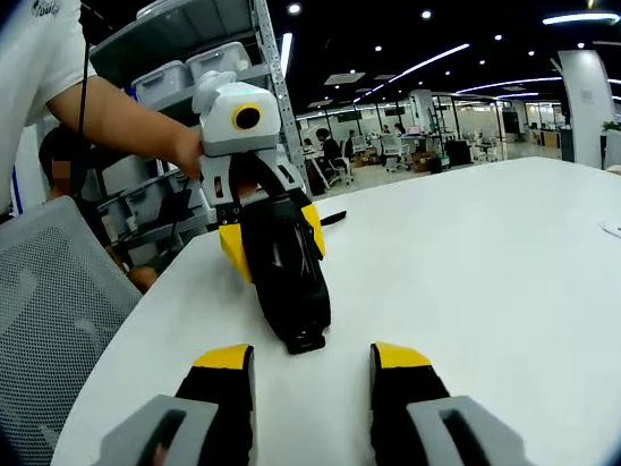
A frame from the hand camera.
Distance of the tape measure located at (x=287, y=271) from the lens? Reply in plain English.
The camera is 5.6 inches from the tape measure located at (x=287, y=271).
Distance of the surface at (x=483, y=103) from the lens? Reply in plain English.
The camera is 160.0 inches from the surface at (x=483, y=103).
Distance of the surface at (x=111, y=233) from the lens? Reply in plain English.
The camera is 40.1 inches from the surface at (x=111, y=233).
Distance of the surface at (x=153, y=277) from the lens? Reply in plain English.
The camera is 26.5 inches from the surface at (x=153, y=277).
Distance of the surface at (x=414, y=219) from the lens? Reply in plain English.
The camera is 11.5 inches from the surface at (x=414, y=219).
Distance of the surface at (x=323, y=214) from the lens? Reply in plain English.
The camera is 15.9 inches from the surface at (x=323, y=214).
How far from the camera would you say the surface at (x=237, y=324) is? Reply in plain English.
Roughly 6.9 inches.
Between the tape measure located at (x=287, y=271) and the surface at (x=414, y=219), how far is it? Reply in plain English.
approx 8.5 inches
